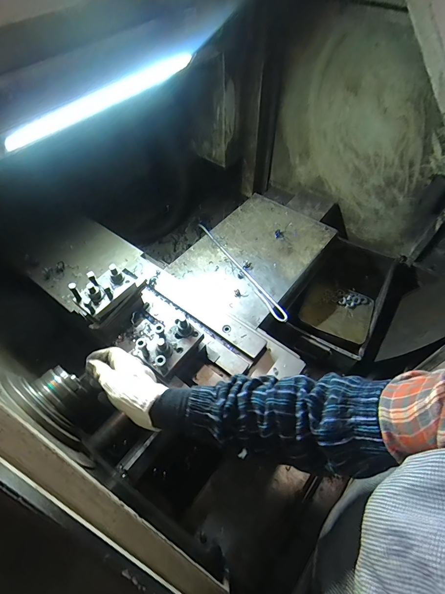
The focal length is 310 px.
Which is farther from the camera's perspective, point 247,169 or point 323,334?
point 247,169

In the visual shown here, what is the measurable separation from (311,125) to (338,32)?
229 mm

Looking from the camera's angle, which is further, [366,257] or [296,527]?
[366,257]

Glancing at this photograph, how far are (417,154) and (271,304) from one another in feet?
1.747

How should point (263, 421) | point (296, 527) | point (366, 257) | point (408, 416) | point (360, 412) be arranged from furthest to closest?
point (366, 257) > point (296, 527) > point (263, 421) > point (360, 412) > point (408, 416)

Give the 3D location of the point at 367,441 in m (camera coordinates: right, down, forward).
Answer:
(0.138, 0.137, 0.295)

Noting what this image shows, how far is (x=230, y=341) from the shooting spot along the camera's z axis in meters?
0.586

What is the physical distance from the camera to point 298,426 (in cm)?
35.4

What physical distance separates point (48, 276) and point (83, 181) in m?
0.560

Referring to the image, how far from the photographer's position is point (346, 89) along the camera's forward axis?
2.594 feet

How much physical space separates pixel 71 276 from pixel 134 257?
0.142m

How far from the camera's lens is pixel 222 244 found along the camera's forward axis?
0.856 metres

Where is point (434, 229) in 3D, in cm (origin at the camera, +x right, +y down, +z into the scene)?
(58.4, -18.6, 85.7)

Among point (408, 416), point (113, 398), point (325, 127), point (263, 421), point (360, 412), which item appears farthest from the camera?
point (325, 127)

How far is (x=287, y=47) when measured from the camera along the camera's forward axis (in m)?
0.815

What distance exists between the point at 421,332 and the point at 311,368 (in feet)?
0.976

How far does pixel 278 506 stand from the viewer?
71.0cm

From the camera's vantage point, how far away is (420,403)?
9.94 inches

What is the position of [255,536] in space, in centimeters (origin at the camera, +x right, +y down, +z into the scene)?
(7.2, 51.3, 66.8)

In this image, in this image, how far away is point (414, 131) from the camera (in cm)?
76.2

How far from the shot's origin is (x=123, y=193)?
117.9 cm

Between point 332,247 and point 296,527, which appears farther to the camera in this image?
point 332,247

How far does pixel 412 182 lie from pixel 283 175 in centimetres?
43.3
